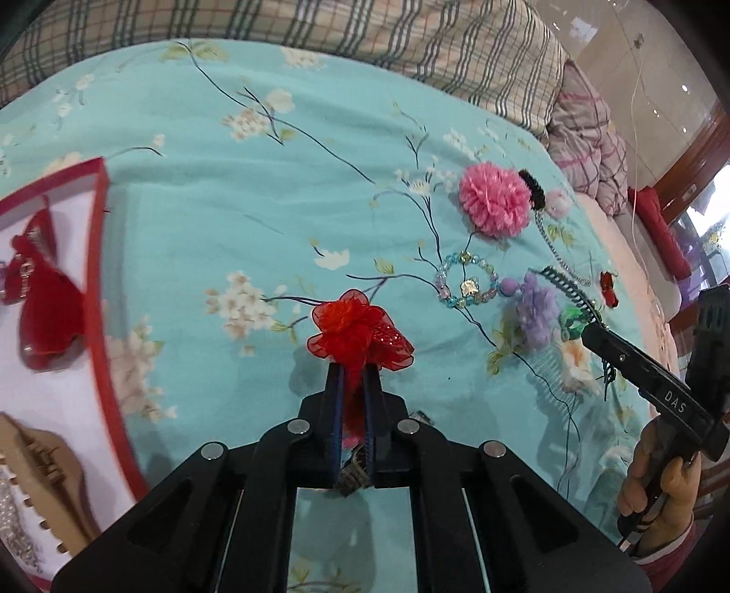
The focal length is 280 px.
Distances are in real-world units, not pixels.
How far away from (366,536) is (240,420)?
0.334 feet

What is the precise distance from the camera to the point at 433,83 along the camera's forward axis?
38.3 cm

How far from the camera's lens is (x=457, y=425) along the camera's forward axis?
17.0cm

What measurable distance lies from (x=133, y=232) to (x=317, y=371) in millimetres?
159

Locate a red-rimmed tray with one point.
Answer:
(95,254)

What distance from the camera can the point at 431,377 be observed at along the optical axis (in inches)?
7.17

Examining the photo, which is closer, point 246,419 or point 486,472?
point 486,472

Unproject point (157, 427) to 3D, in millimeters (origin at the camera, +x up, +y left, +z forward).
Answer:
(-68, 104, 113)

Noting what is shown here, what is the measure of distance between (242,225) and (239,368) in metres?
0.10

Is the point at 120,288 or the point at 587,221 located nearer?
the point at 120,288

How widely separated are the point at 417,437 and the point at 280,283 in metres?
0.14

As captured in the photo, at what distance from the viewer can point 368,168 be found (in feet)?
0.81

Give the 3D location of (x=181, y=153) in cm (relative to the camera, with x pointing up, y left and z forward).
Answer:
(12.0, 14.0, 17.9)

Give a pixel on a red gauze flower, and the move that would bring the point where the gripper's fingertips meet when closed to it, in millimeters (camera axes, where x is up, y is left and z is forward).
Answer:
(358, 330), offset (21, -3, -10)

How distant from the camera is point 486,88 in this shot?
1.356 ft

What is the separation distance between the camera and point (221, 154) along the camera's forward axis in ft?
0.64

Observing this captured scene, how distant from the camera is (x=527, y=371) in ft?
0.66

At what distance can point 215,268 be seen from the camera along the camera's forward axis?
0.17 meters

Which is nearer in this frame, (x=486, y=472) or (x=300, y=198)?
(x=486, y=472)
